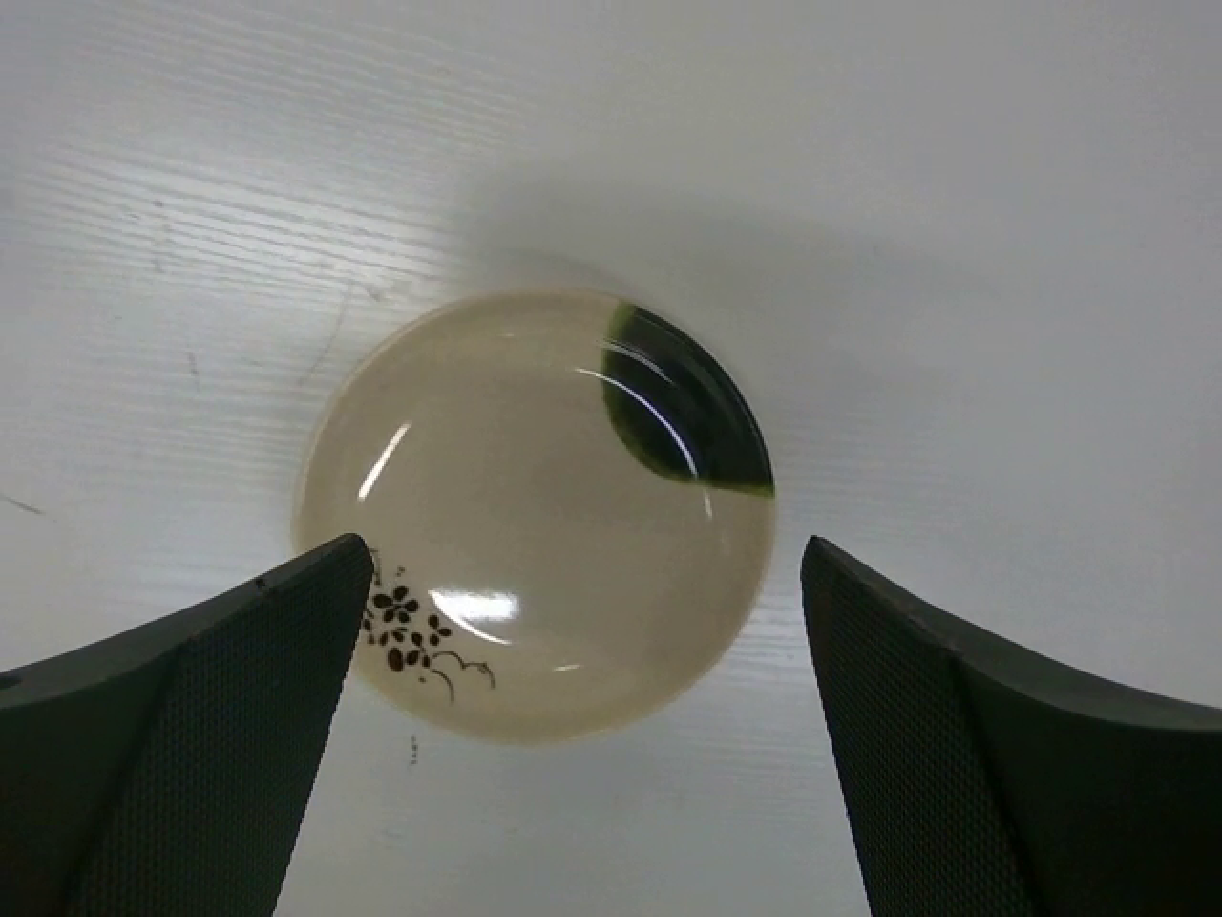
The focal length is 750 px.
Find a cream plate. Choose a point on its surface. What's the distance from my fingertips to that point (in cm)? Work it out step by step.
Where the fingertips would meet: pixel (580, 549), depth ≈ 14.9 cm
Cream plate: pixel (548, 469), depth ≈ 24.1 cm
Ahead = object depth - fingertip depth = 24.1 - 14.9 = 9.2 cm
Right of the fingertips ≈ -1.4 cm
Down from the fingertips ≈ -1.6 cm
Distance = √(ahead² + right² + down²) = √(9.2² + (-1.4)² + (-1.6)²) = 9.4 cm
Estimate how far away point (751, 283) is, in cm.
24.0
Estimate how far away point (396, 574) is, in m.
0.242
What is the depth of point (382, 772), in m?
0.265
